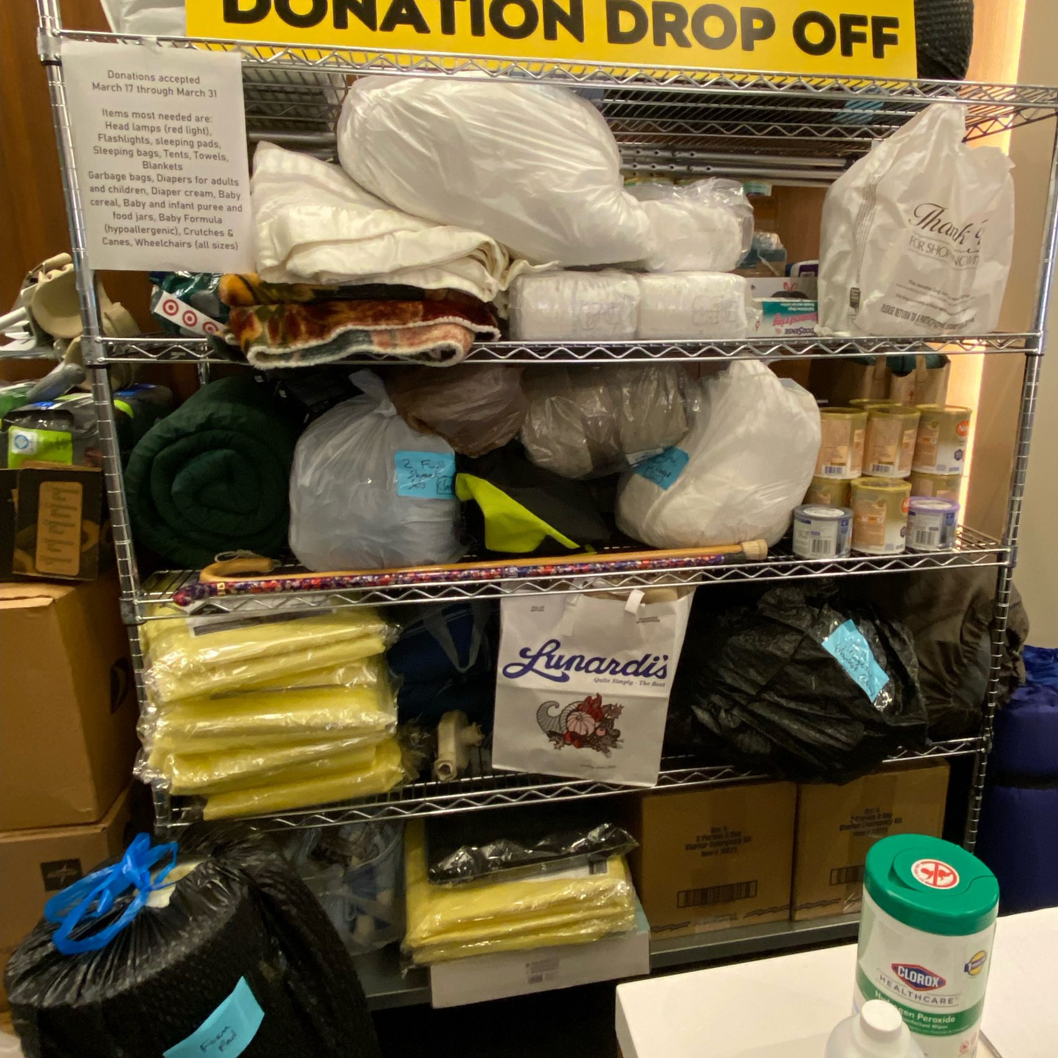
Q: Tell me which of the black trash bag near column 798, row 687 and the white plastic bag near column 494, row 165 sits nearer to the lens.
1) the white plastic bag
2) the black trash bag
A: 1) the white plastic bag
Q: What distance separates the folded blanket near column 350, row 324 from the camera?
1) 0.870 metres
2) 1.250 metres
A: 2) 1.250 metres
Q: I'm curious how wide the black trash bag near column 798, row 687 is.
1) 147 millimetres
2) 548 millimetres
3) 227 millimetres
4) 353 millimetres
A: 4) 353 millimetres
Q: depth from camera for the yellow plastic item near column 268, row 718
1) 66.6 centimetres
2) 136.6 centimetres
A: 2) 136.6 centimetres
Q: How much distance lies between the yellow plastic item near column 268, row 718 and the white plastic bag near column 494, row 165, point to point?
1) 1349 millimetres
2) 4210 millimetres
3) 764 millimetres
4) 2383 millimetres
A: 3) 764 millimetres
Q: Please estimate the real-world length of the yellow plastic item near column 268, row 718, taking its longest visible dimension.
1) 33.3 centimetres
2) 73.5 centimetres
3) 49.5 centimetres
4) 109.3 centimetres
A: 1) 33.3 centimetres
